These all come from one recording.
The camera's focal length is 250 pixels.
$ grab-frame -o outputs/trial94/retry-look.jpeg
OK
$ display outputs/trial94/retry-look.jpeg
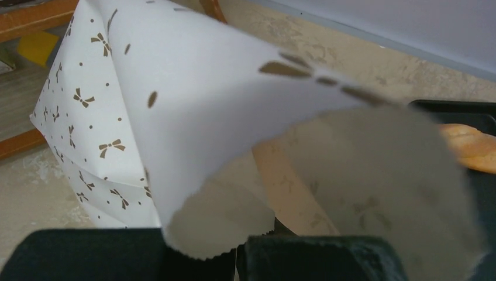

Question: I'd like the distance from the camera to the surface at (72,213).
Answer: Maybe 0.333 m.

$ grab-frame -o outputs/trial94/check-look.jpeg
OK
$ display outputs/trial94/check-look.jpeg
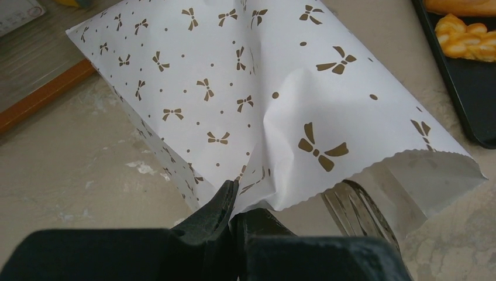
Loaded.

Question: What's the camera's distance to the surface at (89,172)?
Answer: Its depth is about 0.338 m.

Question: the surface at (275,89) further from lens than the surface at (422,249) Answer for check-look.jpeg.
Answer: No

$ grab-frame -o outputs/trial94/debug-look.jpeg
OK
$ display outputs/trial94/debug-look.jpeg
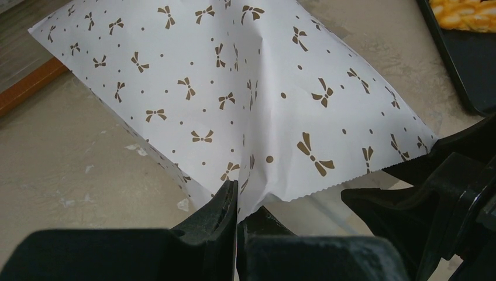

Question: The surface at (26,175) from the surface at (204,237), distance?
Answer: My estimate is 0.370 m.

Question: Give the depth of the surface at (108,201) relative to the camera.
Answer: About 0.327 m from the camera.

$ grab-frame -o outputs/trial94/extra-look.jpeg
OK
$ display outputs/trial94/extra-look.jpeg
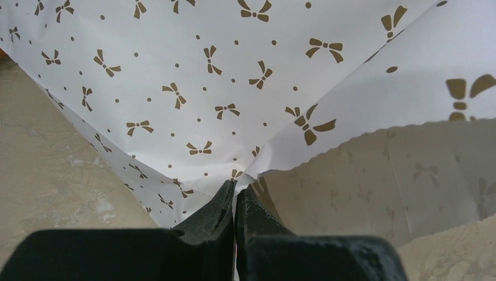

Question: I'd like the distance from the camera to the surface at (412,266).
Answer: About 0.339 m from the camera.

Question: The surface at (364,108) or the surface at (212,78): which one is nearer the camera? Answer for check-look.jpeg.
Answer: The surface at (364,108) is nearer.

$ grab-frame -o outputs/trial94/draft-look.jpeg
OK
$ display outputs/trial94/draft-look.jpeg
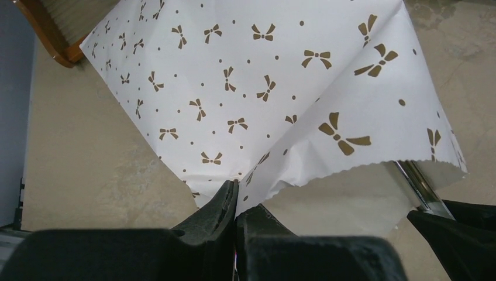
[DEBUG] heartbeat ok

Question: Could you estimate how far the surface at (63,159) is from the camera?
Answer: 0.390 m.

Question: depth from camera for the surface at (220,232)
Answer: 0.073 m from the camera.

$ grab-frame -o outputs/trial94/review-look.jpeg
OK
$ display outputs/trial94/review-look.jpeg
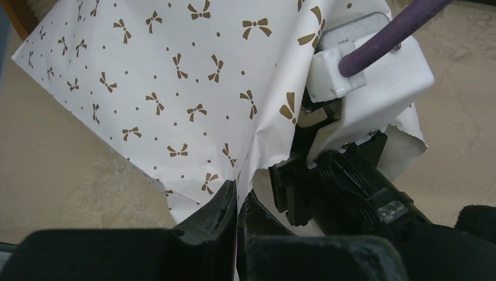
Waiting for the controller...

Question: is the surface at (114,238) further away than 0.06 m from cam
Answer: No

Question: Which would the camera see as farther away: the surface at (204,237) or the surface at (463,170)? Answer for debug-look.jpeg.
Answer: The surface at (463,170) lies farther out.

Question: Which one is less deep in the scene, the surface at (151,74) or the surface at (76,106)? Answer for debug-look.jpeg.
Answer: The surface at (151,74) is closest.

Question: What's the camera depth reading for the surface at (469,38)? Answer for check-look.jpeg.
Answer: Somewhere near 0.433 m.

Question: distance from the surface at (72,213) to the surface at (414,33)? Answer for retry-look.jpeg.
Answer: Close to 0.624 m.

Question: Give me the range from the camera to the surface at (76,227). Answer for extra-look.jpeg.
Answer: Close to 0.288 m.

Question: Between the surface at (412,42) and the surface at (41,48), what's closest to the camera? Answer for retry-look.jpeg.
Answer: The surface at (41,48), I think.

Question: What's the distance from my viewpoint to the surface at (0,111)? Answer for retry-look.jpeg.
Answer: The depth is 0.336 m.

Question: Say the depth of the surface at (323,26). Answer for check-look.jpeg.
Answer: Roughly 0.150 m.

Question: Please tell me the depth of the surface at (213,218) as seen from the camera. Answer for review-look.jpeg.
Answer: Somewhere near 0.087 m.

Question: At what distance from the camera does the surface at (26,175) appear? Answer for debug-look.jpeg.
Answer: I'd say 0.317 m.

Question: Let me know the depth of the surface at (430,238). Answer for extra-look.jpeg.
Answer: Maybe 0.344 m.

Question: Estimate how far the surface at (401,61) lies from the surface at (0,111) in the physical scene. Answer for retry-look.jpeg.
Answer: Close to 0.645 m.

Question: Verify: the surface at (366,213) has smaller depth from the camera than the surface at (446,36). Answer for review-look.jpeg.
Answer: Yes

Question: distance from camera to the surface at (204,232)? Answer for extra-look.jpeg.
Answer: Depth: 0.074 m.

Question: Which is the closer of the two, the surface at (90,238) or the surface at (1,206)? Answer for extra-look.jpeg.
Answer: I'd say the surface at (90,238).

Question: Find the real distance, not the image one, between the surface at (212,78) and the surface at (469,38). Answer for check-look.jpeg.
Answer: The distance is about 0.486 m.

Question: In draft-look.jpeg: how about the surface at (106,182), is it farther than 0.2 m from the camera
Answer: Yes

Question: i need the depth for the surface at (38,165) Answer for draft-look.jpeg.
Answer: Roughly 0.393 m from the viewpoint.

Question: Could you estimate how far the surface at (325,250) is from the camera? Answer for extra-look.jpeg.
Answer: Somewhere near 0.032 m.

